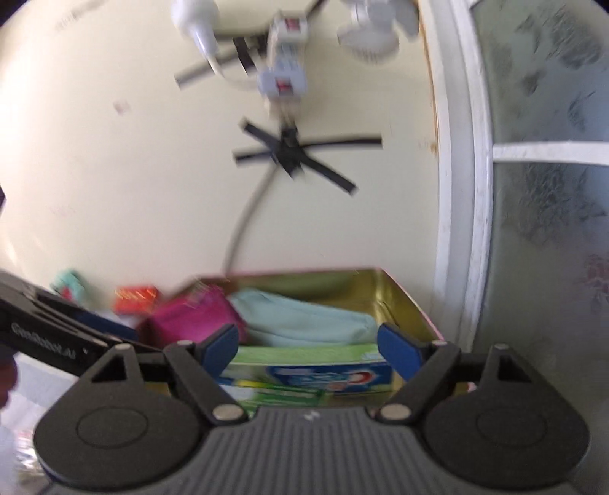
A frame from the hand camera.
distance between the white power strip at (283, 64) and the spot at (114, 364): 40.9 centimetres
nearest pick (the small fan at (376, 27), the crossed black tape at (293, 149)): the small fan
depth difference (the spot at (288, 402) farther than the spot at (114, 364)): 13.0 centimetres
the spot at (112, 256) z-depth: 43.8 centimetres
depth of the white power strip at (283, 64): 33.0 centimetres
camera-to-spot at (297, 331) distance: 31.1 centimetres
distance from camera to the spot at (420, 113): 39.6 centimetres
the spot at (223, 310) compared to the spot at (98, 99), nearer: the spot at (223, 310)
